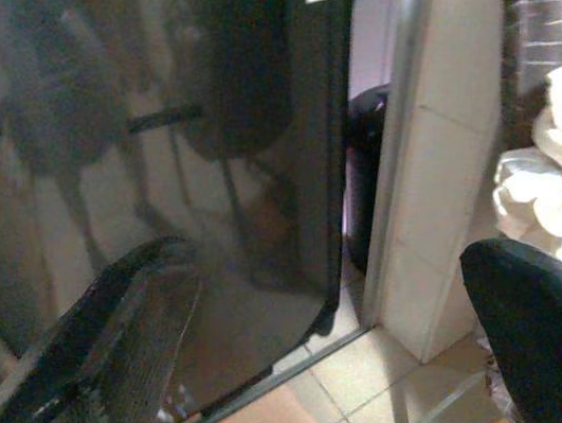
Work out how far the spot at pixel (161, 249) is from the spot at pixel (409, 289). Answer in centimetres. 85.0 centimetres
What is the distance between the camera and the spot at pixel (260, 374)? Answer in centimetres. 84.5 centimetres
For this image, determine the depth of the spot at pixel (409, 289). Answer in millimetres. 872 millimetres
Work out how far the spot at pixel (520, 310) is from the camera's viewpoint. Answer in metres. 0.077 metres
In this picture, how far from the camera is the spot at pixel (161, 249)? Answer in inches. 3.4 inches
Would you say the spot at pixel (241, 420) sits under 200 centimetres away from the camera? yes
